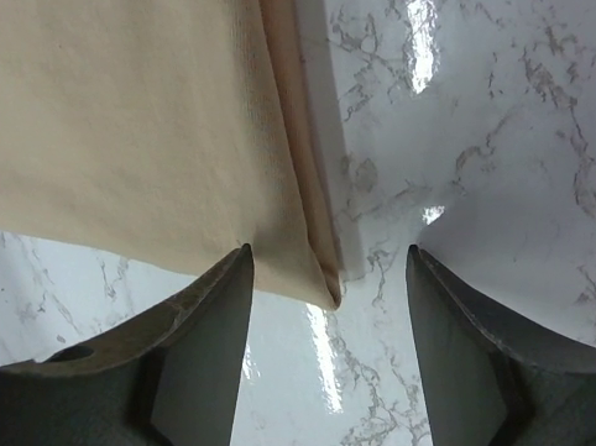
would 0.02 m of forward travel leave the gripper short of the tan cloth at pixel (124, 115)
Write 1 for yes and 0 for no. 1
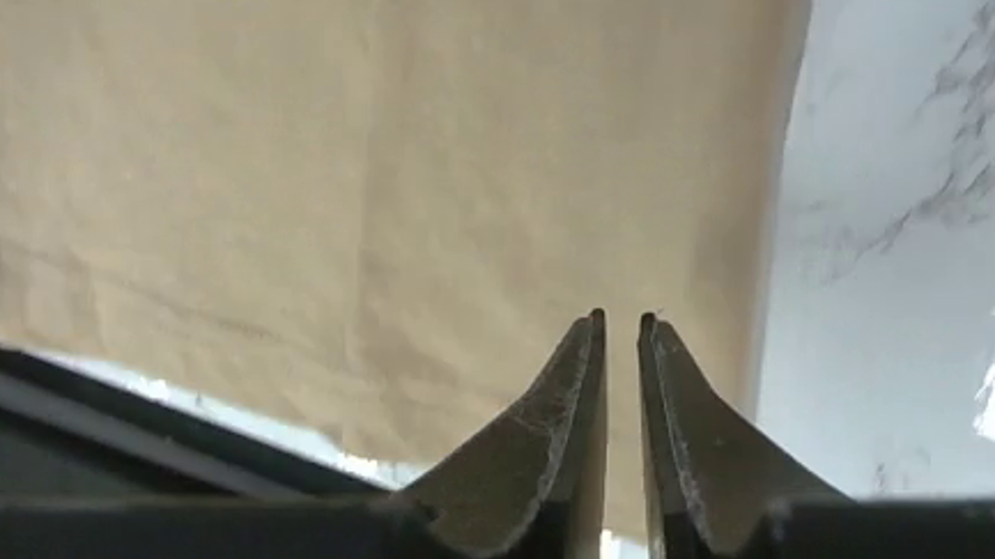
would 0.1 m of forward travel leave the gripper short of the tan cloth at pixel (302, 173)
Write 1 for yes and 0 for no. 0
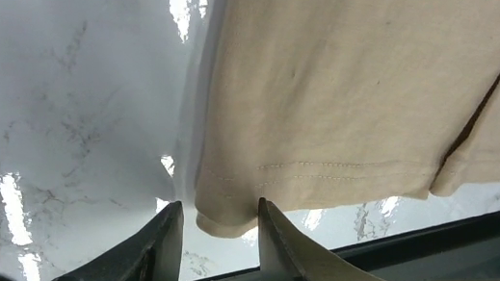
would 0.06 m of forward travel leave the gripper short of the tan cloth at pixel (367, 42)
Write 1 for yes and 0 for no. 0
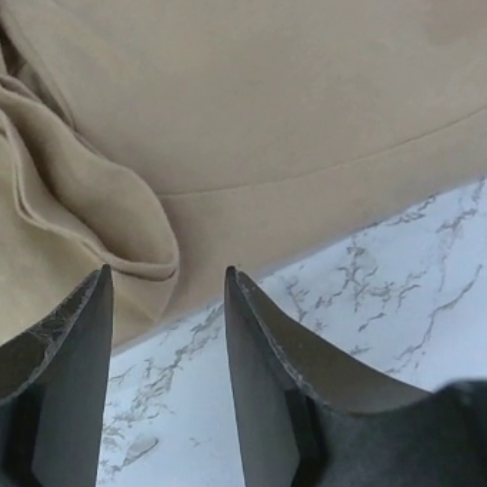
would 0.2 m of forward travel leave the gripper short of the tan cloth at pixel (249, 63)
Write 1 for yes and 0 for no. 0
